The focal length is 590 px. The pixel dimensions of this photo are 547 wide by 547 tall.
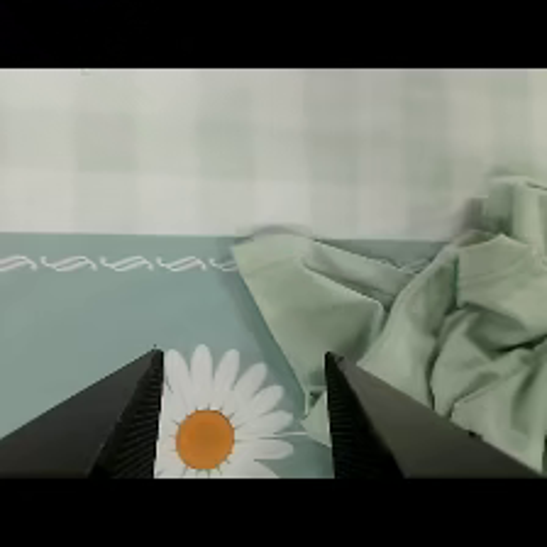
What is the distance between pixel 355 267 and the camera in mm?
410

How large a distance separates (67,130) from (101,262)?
8.4 centimetres

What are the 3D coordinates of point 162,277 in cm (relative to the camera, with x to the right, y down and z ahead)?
(-5.8, -0.4, 37.1)

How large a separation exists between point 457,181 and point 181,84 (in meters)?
0.214

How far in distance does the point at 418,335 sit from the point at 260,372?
12.2 cm

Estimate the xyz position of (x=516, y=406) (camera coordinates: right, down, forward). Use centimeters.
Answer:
(19.6, 9.3, 43.9)

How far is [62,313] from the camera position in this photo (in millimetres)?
352

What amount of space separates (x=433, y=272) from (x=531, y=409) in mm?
129

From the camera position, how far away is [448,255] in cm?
43.2

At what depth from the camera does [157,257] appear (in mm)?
371

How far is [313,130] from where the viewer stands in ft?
1.339

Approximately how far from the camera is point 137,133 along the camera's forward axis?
1.225 ft

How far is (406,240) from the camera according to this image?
1.388ft

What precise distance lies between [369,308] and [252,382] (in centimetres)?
9.9

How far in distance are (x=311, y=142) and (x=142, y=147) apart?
116 mm

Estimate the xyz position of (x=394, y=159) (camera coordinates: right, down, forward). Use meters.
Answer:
(0.101, -0.089, 0.425)

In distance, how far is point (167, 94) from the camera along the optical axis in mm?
381

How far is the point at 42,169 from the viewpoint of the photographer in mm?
355
